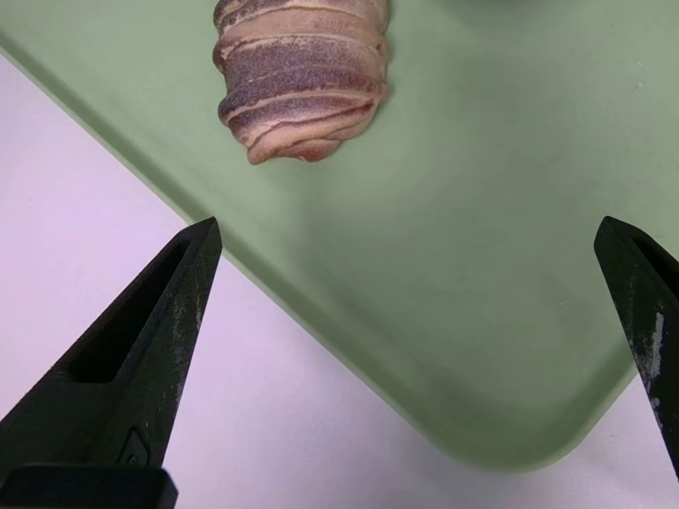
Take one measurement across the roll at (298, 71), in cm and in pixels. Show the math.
Real size ≈ 6.5 cm
Opposite edges: (220, 71), (387, 71)
Size in the image = 387 - 220 = 167 px
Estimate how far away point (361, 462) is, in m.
0.191
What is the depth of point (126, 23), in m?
0.244
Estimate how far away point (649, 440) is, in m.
0.170
